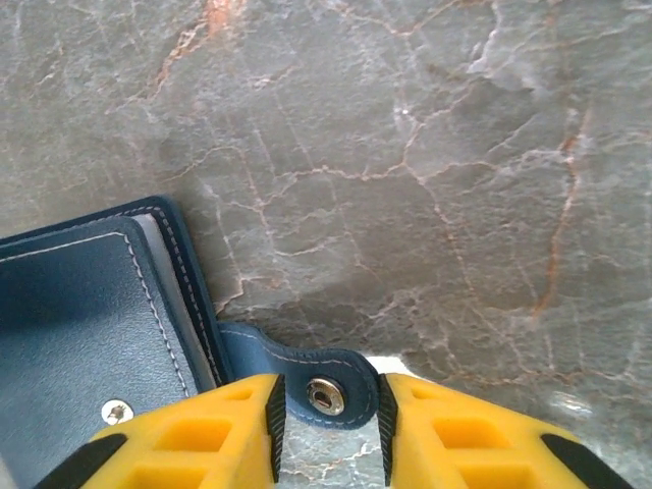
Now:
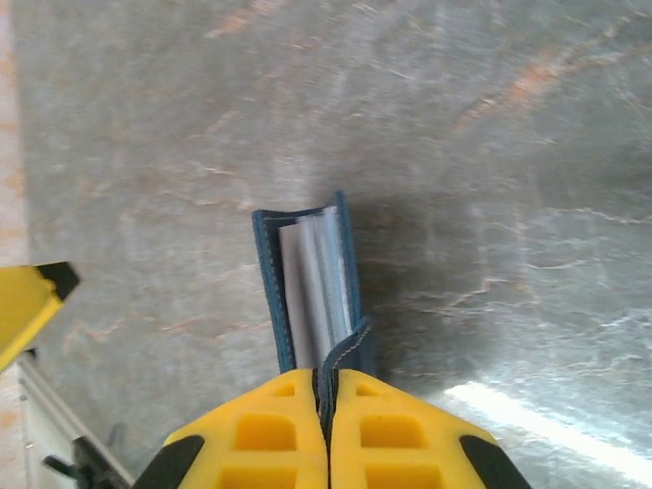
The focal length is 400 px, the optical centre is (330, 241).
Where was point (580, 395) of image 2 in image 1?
hidden
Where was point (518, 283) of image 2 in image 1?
[273, 278]
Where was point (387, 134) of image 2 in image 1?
[90, 100]
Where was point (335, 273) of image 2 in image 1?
moved
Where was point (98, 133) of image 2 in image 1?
out of view
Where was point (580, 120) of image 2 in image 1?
[292, 46]
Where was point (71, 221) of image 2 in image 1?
out of view
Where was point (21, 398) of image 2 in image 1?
out of view
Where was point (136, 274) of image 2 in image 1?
out of view
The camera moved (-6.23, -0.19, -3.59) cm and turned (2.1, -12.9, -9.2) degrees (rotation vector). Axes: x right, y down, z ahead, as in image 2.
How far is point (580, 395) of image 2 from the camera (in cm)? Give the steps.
Match in image 1: hidden, so can't triangulate
Depth ≈ 13.9 cm
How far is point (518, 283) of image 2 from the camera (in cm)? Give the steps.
Match in image 1: (273, 278)
Lens distortion: small
Without the rotation = (273, 278) rotated by (-2.1, 12.9, 9.2) degrees = (357, 290)
Parallax in x = 357 − 518 = -161 px
Pixels from centre = 357 − 330 = 27 px
Depth = (focal length × move right − pixels from centre × move ahead) ÷ parallax = (400 × (-6.23) − 27 × (-3.59)) ÷ (-161) = (-2492 − (-96.93)) ÷ (-161) = -2395.07 ÷ (-161) = 14.9 cm
